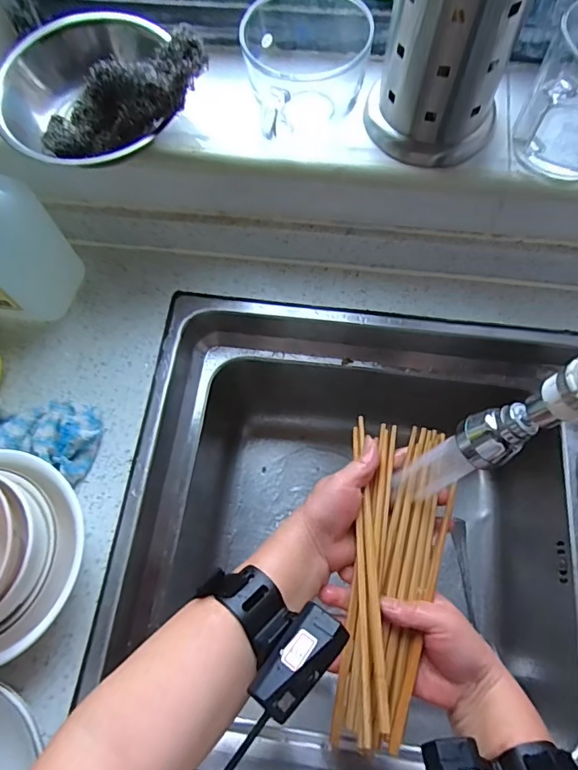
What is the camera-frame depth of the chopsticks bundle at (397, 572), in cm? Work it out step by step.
Edge pixels: (427, 428), (359, 749)
Real span parallel to the image plane: about 26.4 cm
Span in pixels = sqrt((427 - 359)^2 + (749 - 428)^2) = 328 px
Focal length: about 490 px
Distance from the camera = focal length * real span / span in pixels = 490 * 26.4 / 328 = 39.4 cm
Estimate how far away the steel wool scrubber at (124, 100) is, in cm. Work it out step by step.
Edge pixels: (43, 133), (208, 63)
Real span parallel to the image plane: about 15.1 cm
Span in pixels = sqrt((208 - 43)^2 + (133 - 63)^2) = 179 px
Distance from the camera = focal length * real span / span in pixels = 490 * 15.1 / 179 = 41.3 cm
